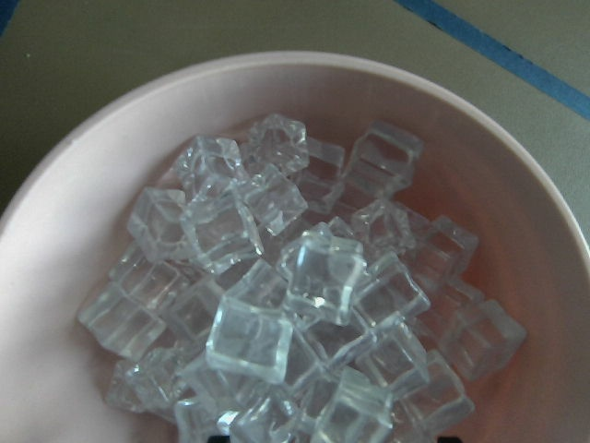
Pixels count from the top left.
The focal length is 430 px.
the ice at pixel 218,225 span across - 27 mm.
the ice at pixel 218,225 z distance from camera - 167 mm.
